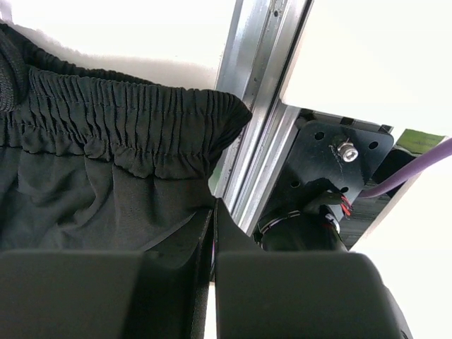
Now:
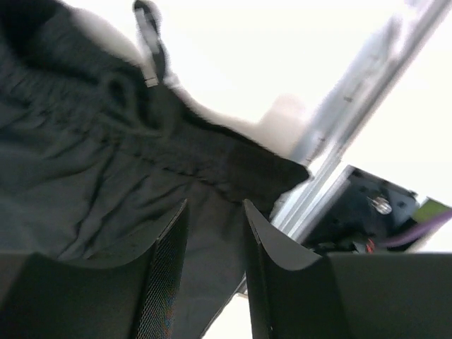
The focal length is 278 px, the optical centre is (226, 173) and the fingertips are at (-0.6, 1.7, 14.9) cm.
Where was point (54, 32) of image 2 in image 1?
out of view
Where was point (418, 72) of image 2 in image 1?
out of view
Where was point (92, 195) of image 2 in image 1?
out of view
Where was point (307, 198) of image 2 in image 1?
[257, 159]
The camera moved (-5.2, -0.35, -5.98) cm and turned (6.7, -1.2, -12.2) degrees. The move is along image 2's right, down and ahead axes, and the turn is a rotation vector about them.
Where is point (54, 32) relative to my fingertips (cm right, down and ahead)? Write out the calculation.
Match in image 1: out of view, so can't triangulate
Depth: about 18.7 cm
Right of the camera: about -11.7 cm
Down from the camera: about -9.7 cm
From the fingertips = (right, down, depth) - fingertips = (-11.7, -9.7, 18.7) - (-0.6, 1.7, 14.9) = (-11.1, -11.4, 3.8) cm
Between the fingers? no
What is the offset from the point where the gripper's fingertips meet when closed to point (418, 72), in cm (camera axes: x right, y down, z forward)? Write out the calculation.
Match in image 1: out of view, so can't triangulate
Depth: about 18.7 cm
Right of the camera: about 13.2 cm
Down from the camera: about -6.9 cm
From the fingertips = (right, down, depth) - fingertips = (13.2, -6.9, 18.7) - (-0.6, 1.7, 14.9) = (13.8, -8.6, 3.8) cm
Between the fingers? no
